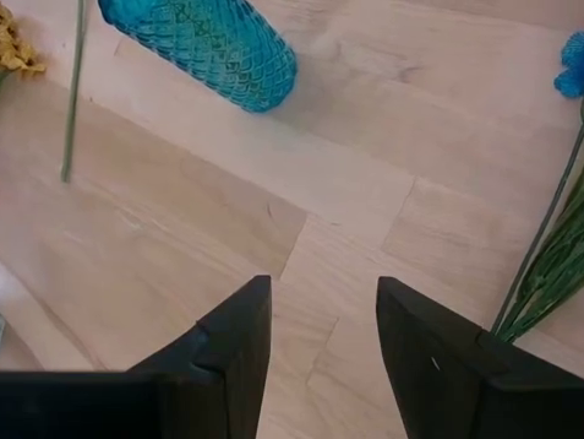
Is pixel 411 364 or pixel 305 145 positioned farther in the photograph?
pixel 305 145

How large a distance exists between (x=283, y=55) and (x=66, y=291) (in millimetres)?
281

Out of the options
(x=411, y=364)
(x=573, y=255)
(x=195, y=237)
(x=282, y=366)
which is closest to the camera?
(x=411, y=364)

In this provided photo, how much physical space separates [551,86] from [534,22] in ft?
0.120

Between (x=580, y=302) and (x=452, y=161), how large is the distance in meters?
0.091

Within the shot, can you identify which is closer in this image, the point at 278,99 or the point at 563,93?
the point at 563,93

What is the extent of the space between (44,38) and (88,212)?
8.57 inches

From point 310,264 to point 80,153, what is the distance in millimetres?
259

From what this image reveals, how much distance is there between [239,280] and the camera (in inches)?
10.69

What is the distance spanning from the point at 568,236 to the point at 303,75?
0.181 metres

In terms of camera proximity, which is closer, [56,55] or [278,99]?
[278,99]

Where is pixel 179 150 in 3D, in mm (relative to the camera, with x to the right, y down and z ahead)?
(-89, -55, 311)

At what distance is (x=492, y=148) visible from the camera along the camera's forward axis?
8.21 inches

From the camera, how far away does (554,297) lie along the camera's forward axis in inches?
6.85

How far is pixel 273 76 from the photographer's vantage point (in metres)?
0.249

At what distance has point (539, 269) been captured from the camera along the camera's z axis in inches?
7.07

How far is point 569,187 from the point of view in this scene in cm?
19.0

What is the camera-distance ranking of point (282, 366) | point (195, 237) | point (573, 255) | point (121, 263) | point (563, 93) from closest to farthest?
point (573, 255), point (563, 93), point (282, 366), point (195, 237), point (121, 263)

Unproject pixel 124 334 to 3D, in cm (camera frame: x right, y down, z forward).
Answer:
(-13.6, 9.2, 31.6)

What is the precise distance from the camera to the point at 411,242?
8.76 inches

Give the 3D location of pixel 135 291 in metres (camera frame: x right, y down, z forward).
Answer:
(-0.126, 0.058, 0.316)

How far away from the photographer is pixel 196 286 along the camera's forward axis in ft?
0.945

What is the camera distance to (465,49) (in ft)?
0.725
